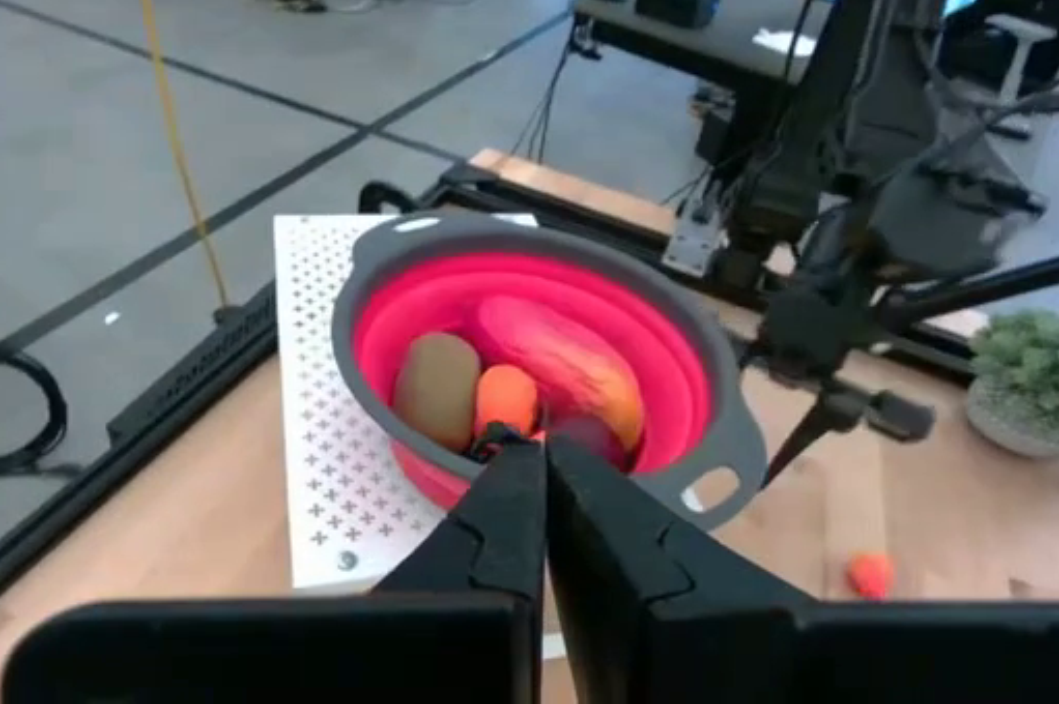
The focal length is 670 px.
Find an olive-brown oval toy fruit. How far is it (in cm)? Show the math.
Pixel: (440, 365)
Opposite edges: (397, 386), (475, 395)
Size in pixels = sqrt((475 - 397)^2 + (395 - 386)^2) = 79 px
Real size ≈ 4.0 cm
Distance = focal length * real size / size in pixels = 670 * 4.0 / 79 = 33.9 cm
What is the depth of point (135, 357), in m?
1.725
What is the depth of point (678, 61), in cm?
110.6
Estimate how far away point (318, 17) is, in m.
4.000
